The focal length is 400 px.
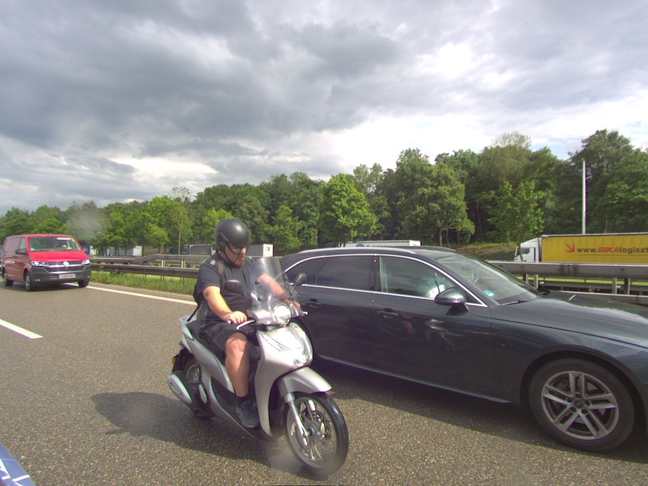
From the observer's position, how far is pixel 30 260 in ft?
43.1

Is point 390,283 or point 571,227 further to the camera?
point 571,227

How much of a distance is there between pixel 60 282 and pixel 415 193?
179ft

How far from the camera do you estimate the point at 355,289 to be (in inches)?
165

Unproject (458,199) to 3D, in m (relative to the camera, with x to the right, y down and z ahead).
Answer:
(18.64, -5.87, 56.72)

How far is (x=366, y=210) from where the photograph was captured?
46709mm

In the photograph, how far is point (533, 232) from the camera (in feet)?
103

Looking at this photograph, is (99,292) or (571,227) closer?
(99,292)

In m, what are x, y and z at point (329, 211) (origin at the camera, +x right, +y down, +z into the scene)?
(0.56, -3.51, 45.71)

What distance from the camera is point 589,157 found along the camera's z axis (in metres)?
50.0

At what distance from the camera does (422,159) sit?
79927mm

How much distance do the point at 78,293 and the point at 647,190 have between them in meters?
51.2

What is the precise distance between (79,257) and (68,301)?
3.58 meters

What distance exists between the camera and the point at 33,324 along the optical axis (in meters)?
7.76

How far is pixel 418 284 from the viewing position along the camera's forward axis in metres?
4.84

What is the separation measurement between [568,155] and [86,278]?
60288mm

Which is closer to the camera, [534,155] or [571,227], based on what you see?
[534,155]

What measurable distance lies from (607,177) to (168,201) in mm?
69064

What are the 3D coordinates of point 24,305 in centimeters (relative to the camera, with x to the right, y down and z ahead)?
(-783, 160, 1026)

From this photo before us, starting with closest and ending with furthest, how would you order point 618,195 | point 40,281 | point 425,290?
point 425,290 → point 40,281 → point 618,195

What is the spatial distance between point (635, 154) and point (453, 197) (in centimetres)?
2013

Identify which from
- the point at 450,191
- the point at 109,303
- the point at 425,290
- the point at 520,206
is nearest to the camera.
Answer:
the point at 425,290

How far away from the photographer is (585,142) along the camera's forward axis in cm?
5149
